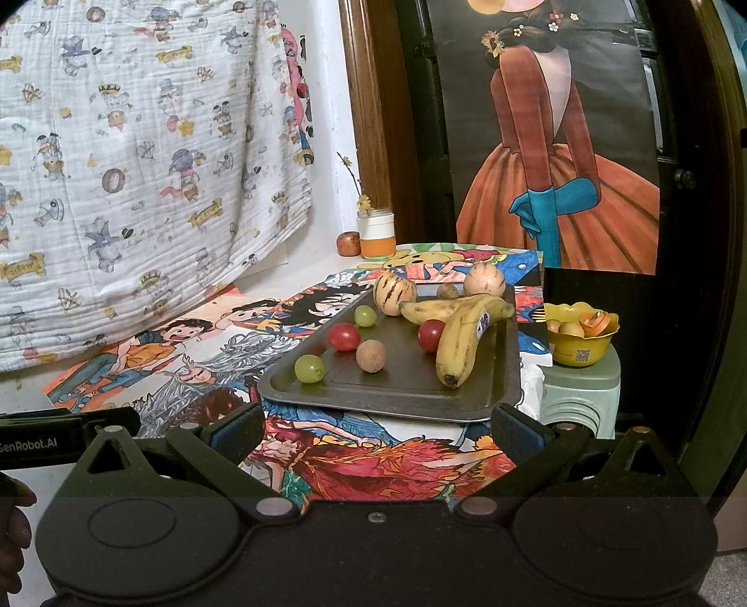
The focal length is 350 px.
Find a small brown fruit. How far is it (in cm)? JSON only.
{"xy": [372, 353], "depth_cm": 29.2}
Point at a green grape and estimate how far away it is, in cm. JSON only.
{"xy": [309, 367], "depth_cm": 28.4}
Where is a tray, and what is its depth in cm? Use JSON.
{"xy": [405, 388], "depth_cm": 26.8}
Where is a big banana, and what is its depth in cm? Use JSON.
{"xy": [470, 321], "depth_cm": 27.8}
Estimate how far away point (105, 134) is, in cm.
30.5
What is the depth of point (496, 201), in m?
0.881
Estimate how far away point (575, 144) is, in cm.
71.2
